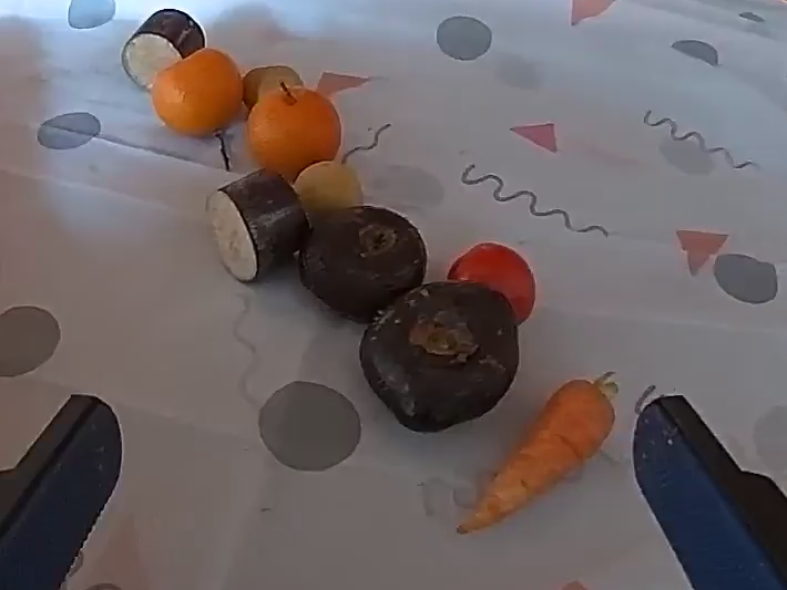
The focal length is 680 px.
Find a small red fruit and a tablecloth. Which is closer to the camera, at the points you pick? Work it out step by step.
Small red fruit: pixel (498, 275), depth ≈ 22.3 cm
Tablecloth: pixel (722, 208), depth ≈ 29.1 cm
Compare the depths: 22.3 < 29.1
Closer: small red fruit
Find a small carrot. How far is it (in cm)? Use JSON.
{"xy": [543, 449], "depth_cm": 18.1}
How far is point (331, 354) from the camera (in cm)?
21.8
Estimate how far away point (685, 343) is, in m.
0.23
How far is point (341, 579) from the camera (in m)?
0.16
